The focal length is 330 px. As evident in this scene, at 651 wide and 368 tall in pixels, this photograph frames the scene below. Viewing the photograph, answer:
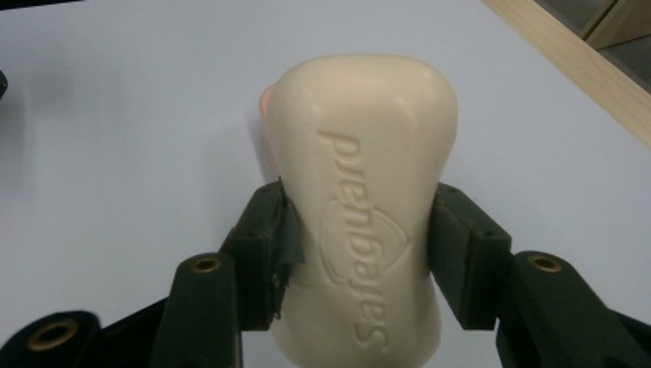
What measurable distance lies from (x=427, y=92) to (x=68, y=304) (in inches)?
8.39

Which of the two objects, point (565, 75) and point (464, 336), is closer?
point (464, 336)

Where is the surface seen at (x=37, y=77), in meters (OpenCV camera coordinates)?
(-0.227, -0.084, 0.262)

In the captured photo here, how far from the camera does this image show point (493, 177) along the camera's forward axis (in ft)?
0.78

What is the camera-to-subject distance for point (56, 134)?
237 millimetres

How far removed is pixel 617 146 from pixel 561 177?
65mm

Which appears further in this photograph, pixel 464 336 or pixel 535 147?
pixel 535 147

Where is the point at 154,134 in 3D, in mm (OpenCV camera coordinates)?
(-124, -36, 241)

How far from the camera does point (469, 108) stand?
0.890ft

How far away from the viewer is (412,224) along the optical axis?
85 mm

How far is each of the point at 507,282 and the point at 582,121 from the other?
27.5 centimetres

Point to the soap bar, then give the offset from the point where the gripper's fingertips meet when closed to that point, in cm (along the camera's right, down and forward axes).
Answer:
(369, 190), offset (0.2, -0.5, -3.0)

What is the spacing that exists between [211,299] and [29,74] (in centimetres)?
31.6

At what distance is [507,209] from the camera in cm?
22.6

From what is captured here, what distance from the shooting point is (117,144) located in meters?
0.23

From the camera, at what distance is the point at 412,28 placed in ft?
1.05

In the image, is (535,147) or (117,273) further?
(535,147)

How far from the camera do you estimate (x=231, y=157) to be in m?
0.23
